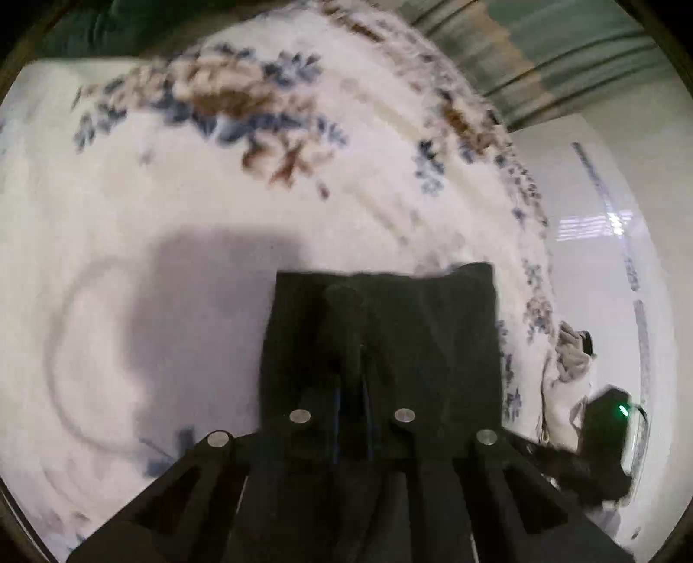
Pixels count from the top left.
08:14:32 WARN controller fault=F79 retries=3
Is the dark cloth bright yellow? No, it's black.
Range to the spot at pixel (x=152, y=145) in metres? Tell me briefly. 0.105 metres, roughly.
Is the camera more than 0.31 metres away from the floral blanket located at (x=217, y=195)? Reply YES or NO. NO.
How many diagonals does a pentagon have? Five
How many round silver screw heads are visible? There are four round silver screw heads.
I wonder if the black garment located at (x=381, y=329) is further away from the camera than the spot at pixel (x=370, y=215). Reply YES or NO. NO.
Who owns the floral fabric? Can't tell from the photo.
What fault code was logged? F79
